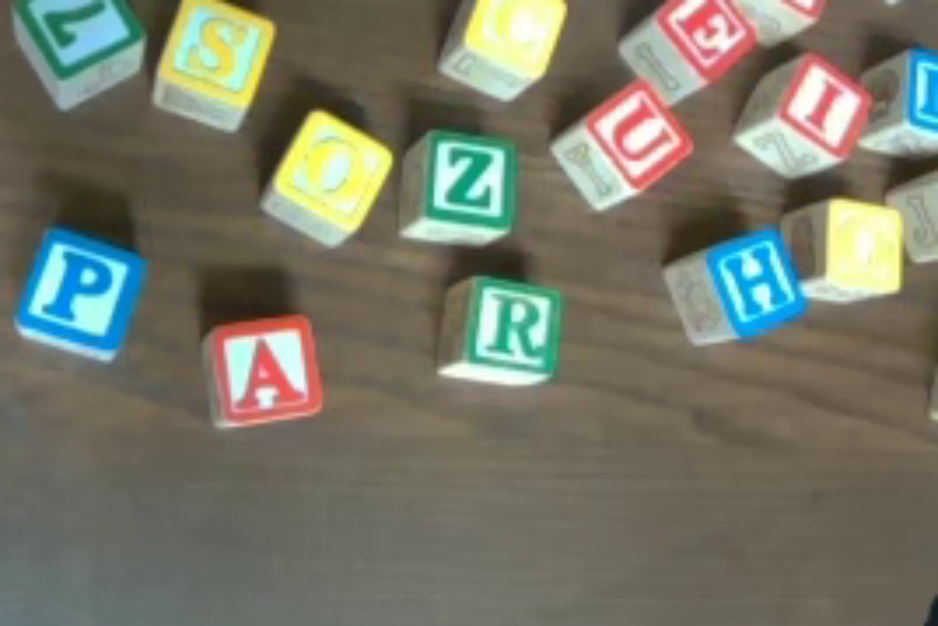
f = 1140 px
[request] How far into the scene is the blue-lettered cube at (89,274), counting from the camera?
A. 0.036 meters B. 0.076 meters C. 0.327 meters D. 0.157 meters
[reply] C
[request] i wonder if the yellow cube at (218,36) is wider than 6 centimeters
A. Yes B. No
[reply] B
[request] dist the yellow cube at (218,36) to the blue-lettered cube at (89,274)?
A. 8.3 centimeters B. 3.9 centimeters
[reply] A
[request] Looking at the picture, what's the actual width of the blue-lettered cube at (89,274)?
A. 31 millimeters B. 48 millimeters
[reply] A
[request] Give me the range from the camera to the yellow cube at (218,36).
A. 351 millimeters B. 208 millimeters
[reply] A
